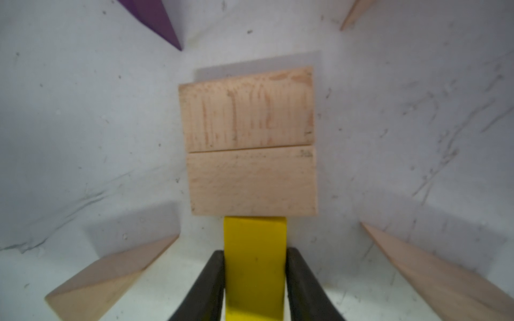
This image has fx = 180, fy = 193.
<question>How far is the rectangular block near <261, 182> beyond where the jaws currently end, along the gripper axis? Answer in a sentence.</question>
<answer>Counting only the direction the gripper points, the rectangular block near <261, 182> is ahead of the jaw tips by 0.6 cm.</answer>
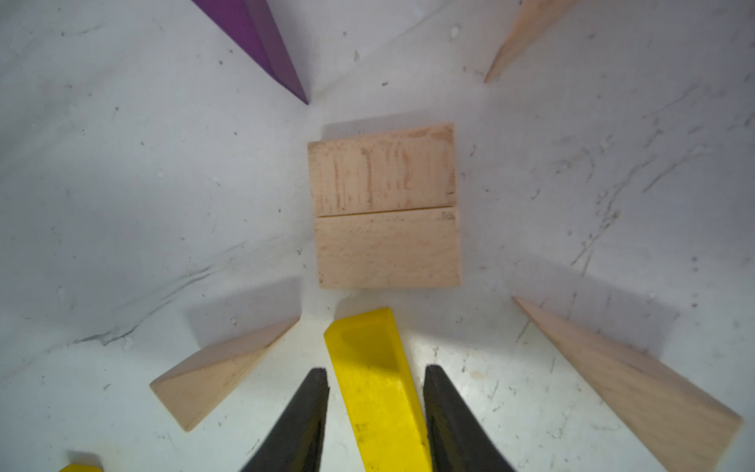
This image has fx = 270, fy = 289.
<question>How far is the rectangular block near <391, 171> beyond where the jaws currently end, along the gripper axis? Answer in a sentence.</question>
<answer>Counting only the direction the gripper points, the rectangular block near <391, 171> is ahead of the jaw tips by 4.2 cm.</answer>
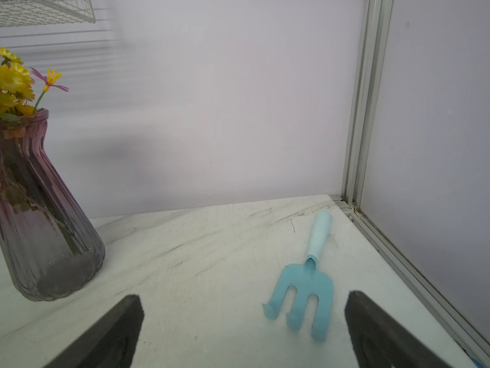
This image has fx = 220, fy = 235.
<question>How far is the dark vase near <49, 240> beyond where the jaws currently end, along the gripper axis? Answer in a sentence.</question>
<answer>Counting only the direction the gripper points, the dark vase near <49, 240> is ahead of the jaw tips by 15.6 cm.</answer>
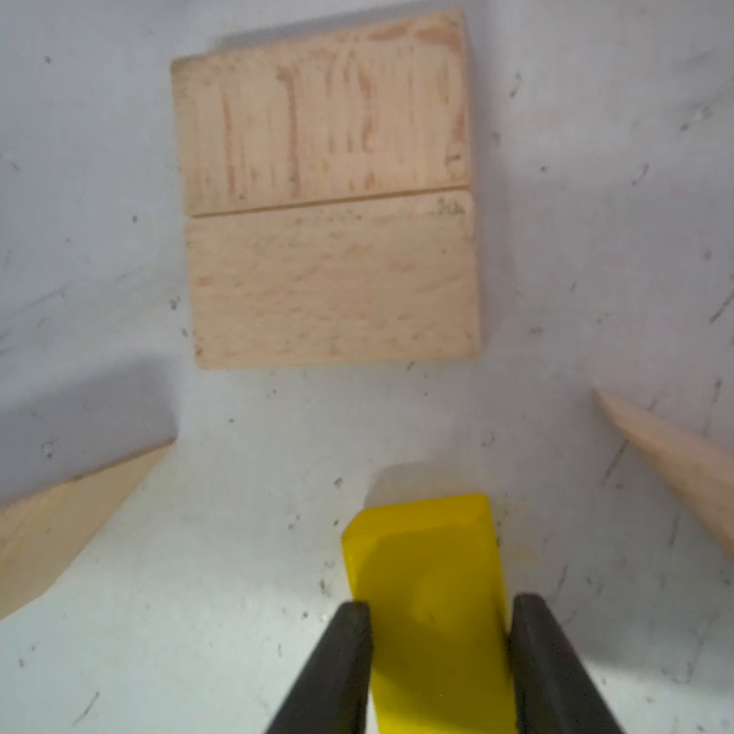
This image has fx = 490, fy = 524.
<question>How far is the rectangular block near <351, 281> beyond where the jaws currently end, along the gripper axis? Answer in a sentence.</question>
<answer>Counting only the direction the gripper points, the rectangular block near <351, 281> is ahead of the jaw tips by 2.8 cm.</answer>
